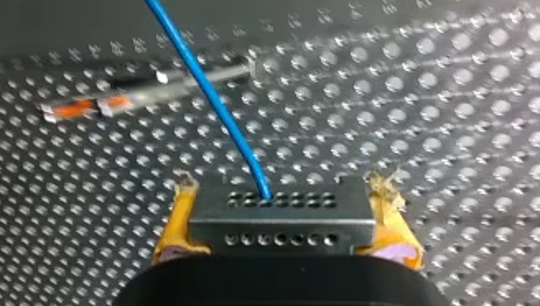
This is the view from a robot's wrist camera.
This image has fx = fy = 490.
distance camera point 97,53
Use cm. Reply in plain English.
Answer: In this image, the depth of point 97,53 is roughly 38.9 cm.
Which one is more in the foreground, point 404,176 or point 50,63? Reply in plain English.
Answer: Between point 50,63 and point 404,176, the nearer to the camera turns out to be point 404,176.
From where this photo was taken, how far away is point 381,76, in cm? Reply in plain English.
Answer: The range from the camera to point 381,76 is 31.2 cm.
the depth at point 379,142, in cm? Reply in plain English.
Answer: The camera depth at point 379,142 is 32.3 cm.
